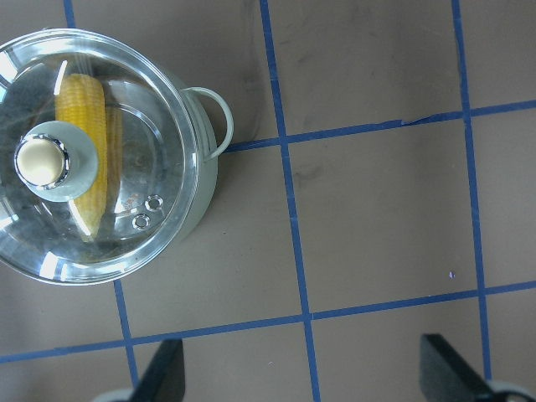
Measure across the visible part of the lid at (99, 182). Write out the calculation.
Physical span ~ 23.3 cm
Opposite edges: (99, 34), (99, 281)
Apparent span = 281 - 34 = 247 px
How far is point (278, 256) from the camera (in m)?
0.512
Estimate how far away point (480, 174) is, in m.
0.502
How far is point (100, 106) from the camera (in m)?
0.408
